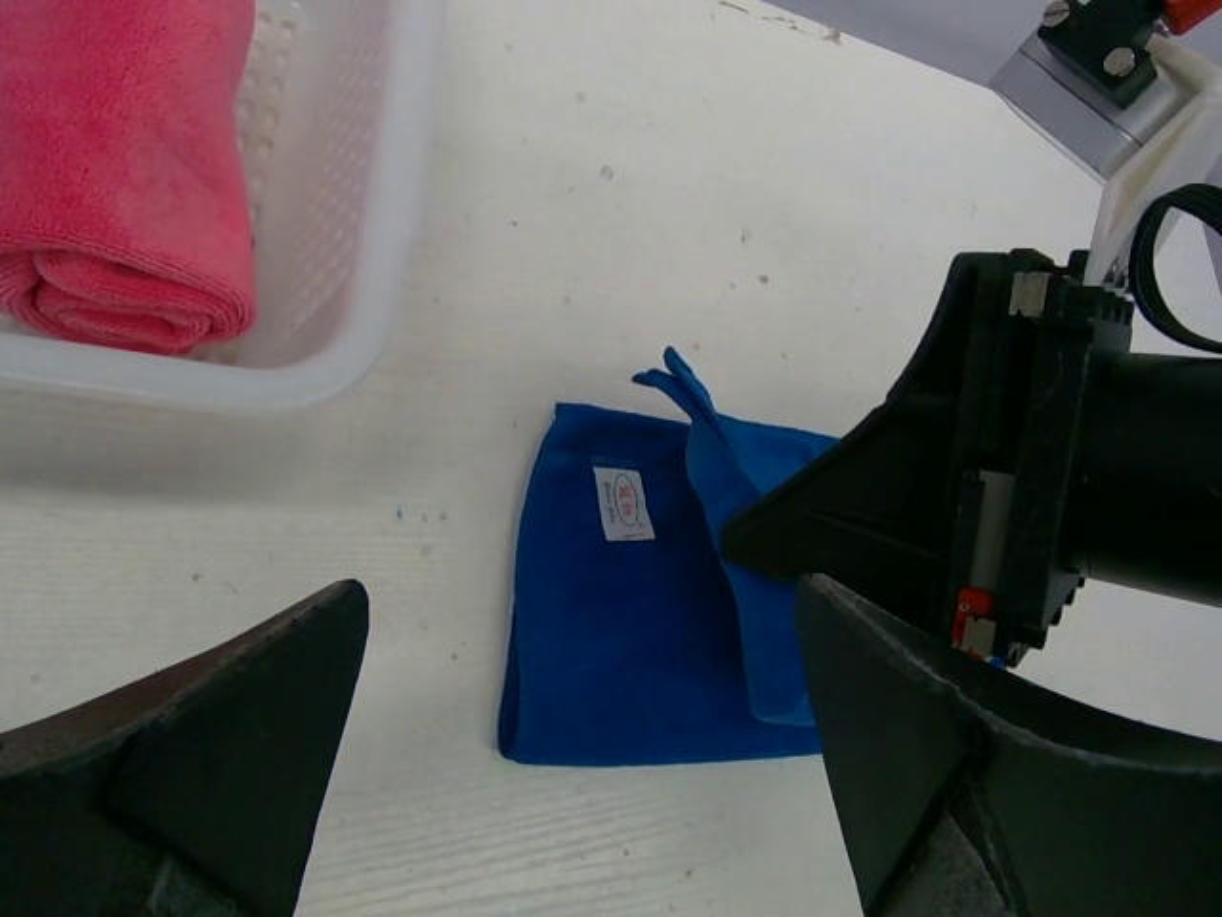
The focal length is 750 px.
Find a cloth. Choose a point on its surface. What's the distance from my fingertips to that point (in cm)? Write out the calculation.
Where the fingertips would meet: at (582, 588), depth ≈ 14.8 cm
Cloth: at (625, 673), depth ≈ 33.0 cm
Forward = object depth − fingertip depth = 33.0 − 14.8 = 18.2 cm
Right of the fingertips ≈ 0.9 cm
Down from the fingertips ≈ 6.8 cm
Distance = √(forward² + right² + down²) = √(18.2² + 0.9² + 6.8²) = 19.4 cm
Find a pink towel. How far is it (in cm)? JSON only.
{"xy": [125, 220], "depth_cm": 21.5}
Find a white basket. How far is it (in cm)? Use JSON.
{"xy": [340, 75], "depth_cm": 29.2}
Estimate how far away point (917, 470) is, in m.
0.198
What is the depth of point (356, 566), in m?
0.299
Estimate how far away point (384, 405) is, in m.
0.319
